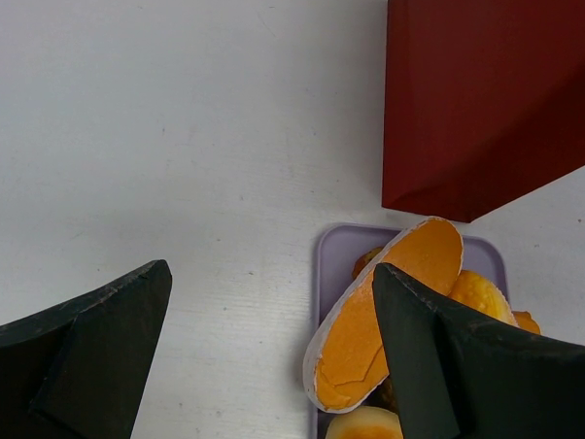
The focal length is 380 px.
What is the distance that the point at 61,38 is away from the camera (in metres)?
0.42

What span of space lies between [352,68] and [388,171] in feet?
0.49

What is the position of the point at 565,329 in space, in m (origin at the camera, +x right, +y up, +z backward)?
(0.315, -0.128, -0.441)

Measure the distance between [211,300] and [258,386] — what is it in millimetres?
91

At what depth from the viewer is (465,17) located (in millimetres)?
324

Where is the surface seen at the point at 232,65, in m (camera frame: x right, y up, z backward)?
(-0.071, 0.183, -0.455)

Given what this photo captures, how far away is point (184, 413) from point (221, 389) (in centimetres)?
3.7

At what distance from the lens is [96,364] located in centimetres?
9.1

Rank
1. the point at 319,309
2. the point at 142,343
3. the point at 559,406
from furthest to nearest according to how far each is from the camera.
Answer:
the point at 319,309 → the point at 142,343 → the point at 559,406

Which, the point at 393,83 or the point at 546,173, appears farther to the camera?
the point at 393,83

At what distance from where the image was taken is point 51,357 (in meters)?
0.07

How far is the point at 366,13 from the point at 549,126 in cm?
34.6

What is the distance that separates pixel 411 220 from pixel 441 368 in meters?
0.37

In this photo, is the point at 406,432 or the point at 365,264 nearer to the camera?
the point at 406,432

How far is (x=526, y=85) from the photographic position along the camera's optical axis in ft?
0.82

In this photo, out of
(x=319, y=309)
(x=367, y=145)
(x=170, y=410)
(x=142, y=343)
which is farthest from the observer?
(x=367, y=145)

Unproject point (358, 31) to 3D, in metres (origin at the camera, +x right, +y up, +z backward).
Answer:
(0.087, 0.250, -0.512)

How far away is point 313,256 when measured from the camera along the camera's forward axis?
40.1 cm

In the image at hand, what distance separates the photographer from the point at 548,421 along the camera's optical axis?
0.06 m

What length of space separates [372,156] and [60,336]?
41.8 cm

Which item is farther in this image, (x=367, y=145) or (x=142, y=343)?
(x=367, y=145)

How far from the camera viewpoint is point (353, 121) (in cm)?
46.6

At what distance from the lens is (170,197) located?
1.275 feet
